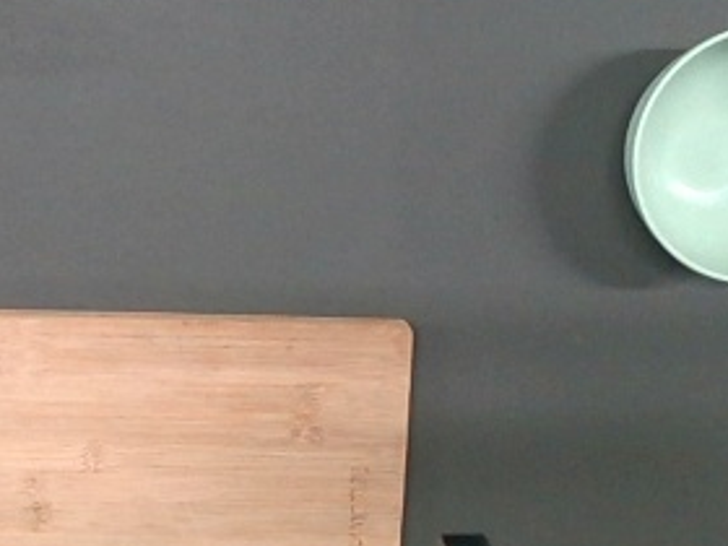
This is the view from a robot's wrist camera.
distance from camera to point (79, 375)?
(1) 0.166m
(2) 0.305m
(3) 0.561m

3

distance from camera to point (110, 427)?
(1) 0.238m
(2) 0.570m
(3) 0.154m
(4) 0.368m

2

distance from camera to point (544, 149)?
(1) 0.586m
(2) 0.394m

1

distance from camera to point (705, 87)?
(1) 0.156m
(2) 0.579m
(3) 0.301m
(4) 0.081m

2

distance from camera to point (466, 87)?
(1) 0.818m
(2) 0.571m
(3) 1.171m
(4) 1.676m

2

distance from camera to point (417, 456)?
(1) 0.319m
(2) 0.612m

2

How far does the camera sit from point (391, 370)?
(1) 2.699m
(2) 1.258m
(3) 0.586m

3

